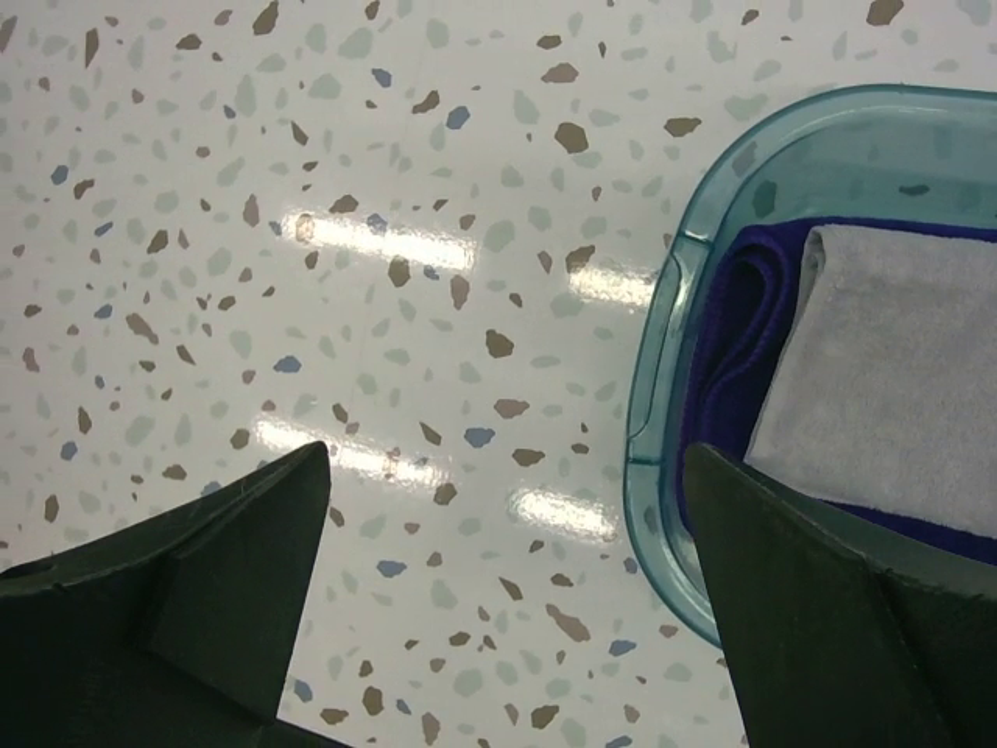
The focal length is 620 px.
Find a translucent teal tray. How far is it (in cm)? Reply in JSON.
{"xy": [877, 175], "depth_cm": 32.0}
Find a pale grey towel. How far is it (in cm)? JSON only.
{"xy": [877, 416], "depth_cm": 28.1}
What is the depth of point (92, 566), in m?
0.07
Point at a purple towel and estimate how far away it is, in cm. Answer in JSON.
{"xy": [750, 304], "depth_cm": 29.6}
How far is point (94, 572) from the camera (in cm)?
7.0
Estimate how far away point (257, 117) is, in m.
0.40
